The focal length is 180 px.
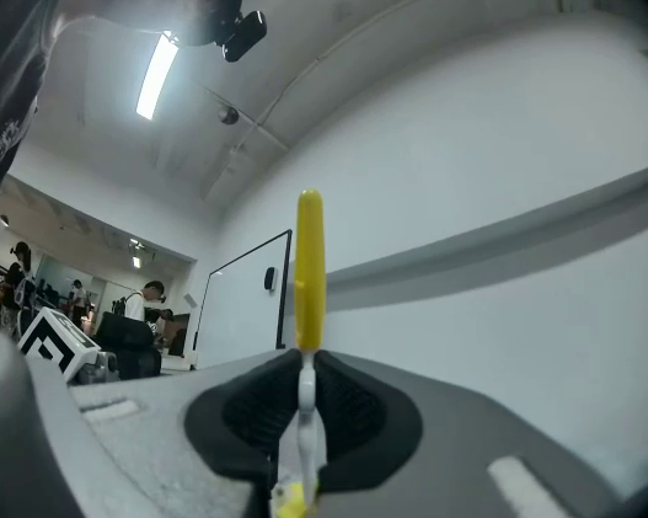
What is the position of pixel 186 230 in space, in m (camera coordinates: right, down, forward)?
(-2.214, -0.461, 2.520)

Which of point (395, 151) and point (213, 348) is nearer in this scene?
point (395, 151)

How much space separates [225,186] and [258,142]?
1035mm

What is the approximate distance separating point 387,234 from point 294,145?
6.117ft

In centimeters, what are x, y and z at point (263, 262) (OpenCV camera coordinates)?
(-38.5, 2.4, 114.4)

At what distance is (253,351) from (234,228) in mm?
1989

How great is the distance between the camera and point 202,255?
264.7cm

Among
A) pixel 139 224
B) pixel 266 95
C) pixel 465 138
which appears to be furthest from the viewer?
pixel 139 224

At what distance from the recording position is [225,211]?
310.6 centimetres

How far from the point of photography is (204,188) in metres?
2.78

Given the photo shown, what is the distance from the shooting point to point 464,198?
66.2 cm

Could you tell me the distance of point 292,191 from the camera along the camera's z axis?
1.64 m

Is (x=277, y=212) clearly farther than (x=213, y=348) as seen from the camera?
Yes

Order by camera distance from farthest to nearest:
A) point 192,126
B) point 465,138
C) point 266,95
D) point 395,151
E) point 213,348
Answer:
1. point 192,126
2. point 266,95
3. point 213,348
4. point 395,151
5. point 465,138

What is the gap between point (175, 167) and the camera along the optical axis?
2312 mm

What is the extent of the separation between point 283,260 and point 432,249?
2.420 ft

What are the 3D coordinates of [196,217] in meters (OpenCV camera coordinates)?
(-2.156, -0.715, 2.686)

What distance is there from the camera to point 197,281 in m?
2.48

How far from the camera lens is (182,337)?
2.52 metres

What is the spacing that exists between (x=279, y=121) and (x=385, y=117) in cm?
123.5

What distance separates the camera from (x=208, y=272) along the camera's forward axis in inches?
103.95

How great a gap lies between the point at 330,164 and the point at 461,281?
1217mm

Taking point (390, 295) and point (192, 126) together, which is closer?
point (390, 295)
